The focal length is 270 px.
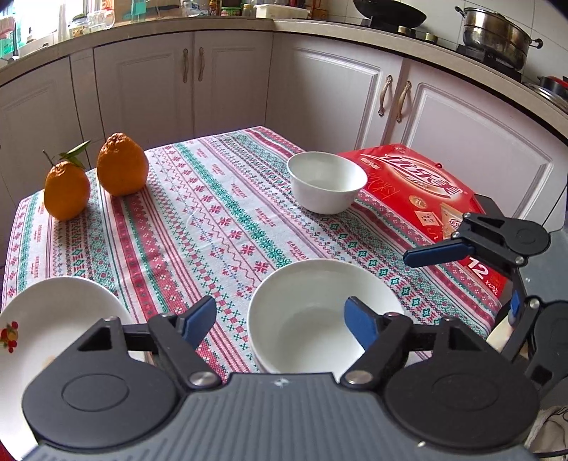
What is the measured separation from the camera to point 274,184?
0.40m

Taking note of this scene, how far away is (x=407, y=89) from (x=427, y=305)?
682 mm

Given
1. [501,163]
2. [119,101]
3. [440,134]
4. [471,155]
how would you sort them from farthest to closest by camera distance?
[119,101], [440,134], [471,155], [501,163]

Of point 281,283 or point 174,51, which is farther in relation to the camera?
point 174,51

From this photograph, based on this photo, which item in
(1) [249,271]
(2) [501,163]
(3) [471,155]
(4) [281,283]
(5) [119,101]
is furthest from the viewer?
(5) [119,101]

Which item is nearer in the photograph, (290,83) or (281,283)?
(281,283)

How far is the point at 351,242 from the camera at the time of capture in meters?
0.33

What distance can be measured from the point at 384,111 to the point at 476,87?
12.55 inches

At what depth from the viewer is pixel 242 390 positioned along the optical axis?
0.169 ft

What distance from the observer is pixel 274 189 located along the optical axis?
0.39 meters

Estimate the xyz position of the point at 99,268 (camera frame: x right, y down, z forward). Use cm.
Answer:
(-20.5, 3.4, 24.7)

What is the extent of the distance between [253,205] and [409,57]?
2.205 ft

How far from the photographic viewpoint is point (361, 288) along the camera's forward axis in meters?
0.19

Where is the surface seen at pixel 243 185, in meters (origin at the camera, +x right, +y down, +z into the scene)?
(-0.056, -0.079, 0.391)

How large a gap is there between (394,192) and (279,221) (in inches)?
9.69

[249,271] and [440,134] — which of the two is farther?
[440,134]

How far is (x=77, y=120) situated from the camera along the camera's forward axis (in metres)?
0.65

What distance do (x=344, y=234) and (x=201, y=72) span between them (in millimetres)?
924

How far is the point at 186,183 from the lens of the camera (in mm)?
382

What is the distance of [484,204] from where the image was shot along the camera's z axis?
471mm

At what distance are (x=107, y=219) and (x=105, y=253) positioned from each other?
65mm

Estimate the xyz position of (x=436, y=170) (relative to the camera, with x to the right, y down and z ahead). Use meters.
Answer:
(0.382, -0.166, 0.558)

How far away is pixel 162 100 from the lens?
83.8cm
